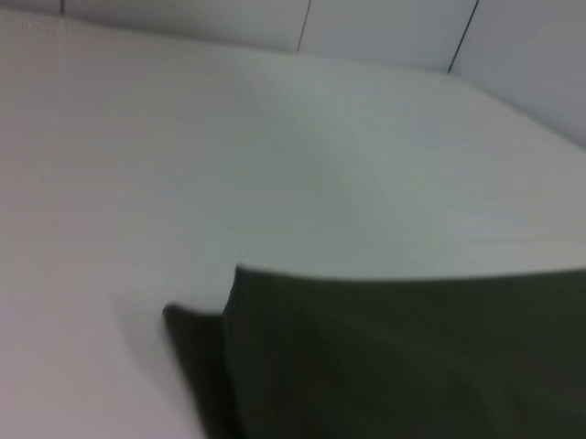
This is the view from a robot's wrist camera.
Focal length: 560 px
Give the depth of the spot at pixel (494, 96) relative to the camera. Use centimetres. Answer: About 110.9 cm.
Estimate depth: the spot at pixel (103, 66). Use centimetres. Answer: About 67.6 cm.
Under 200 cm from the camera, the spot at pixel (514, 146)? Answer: Yes.
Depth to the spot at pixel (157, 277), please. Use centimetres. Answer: About 36.5 cm.
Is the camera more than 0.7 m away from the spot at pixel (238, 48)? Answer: Yes.
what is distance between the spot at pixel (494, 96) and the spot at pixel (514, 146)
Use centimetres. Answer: About 30.9 cm.
